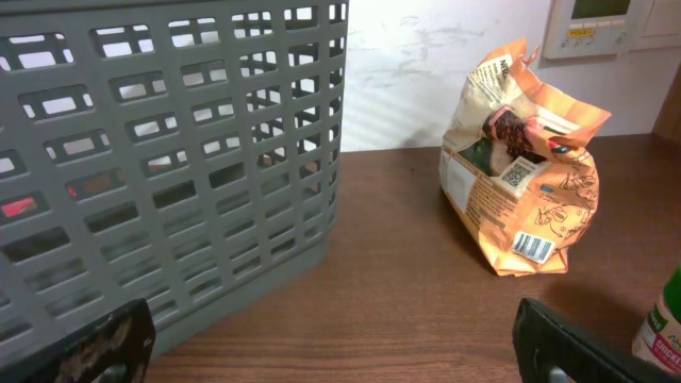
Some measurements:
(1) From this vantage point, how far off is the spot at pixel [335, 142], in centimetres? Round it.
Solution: 30 cm
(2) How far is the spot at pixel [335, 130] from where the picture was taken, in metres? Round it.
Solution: 0.30 m
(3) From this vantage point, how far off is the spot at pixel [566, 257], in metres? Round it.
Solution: 0.33 m
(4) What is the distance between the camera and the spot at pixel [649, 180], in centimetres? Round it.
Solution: 47 cm
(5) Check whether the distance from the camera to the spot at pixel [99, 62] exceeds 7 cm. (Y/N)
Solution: Y
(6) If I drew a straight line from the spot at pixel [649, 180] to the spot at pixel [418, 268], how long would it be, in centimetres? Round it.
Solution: 38 cm
